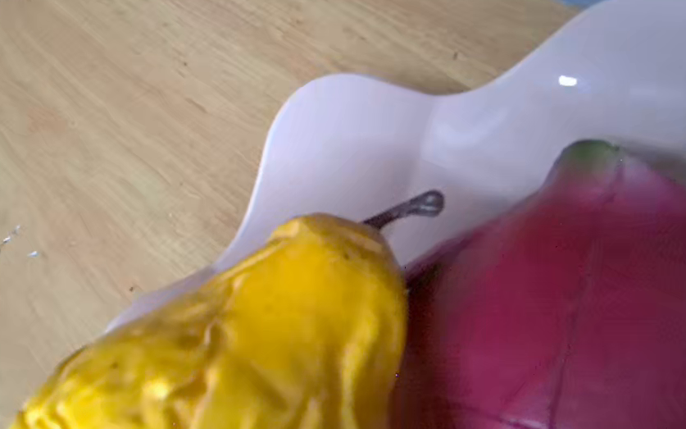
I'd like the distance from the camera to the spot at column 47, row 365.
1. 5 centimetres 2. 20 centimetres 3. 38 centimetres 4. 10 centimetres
2
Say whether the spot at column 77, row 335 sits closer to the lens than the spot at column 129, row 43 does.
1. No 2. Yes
2
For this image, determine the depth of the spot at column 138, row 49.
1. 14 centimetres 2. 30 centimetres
2
